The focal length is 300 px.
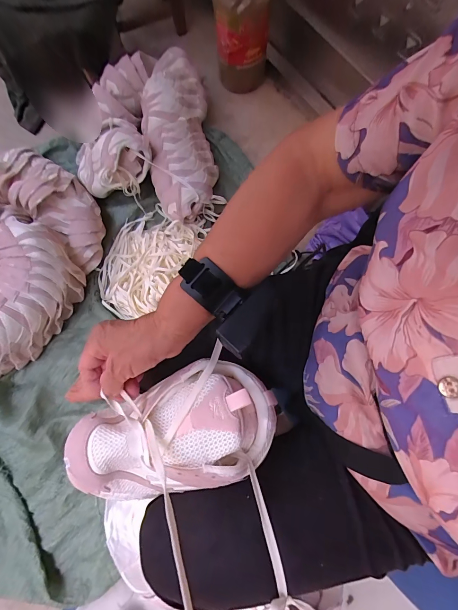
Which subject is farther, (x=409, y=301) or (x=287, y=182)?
(x=287, y=182)

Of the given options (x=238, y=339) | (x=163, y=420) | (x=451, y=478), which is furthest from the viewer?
(x=163, y=420)

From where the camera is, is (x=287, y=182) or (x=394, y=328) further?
(x=287, y=182)

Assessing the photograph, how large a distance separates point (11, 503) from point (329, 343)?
80.5 centimetres

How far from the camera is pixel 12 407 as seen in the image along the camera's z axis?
723 millimetres

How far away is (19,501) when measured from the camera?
686 millimetres

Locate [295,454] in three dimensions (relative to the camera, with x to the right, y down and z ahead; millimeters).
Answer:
(84, 189, 385)

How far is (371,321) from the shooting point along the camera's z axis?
239mm

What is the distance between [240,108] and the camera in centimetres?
103.9

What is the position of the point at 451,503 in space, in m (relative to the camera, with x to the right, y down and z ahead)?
(0.138, 0.123, 0.189)

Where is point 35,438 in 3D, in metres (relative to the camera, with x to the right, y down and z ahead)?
(-0.434, 0.298, 0.682)

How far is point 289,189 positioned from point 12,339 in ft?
2.356

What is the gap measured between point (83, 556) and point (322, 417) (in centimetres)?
67.7

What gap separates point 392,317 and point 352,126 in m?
0.139

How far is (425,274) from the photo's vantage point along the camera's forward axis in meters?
0.195

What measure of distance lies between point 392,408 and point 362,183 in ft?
0.576

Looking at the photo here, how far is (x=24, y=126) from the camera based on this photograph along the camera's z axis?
3.155 feet

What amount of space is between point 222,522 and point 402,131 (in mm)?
358

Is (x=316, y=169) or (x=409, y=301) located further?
(x=316, y=169)

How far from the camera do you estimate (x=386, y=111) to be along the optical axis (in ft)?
0.637

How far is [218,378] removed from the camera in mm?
315

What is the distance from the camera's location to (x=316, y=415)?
35.2 cm

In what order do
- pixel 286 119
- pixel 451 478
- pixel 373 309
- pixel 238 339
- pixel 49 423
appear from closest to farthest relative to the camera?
1. pixel 451 478
2. pixel 373 309
3. pixel 238 339
4. pixel 49 423
5. pixel 286 119
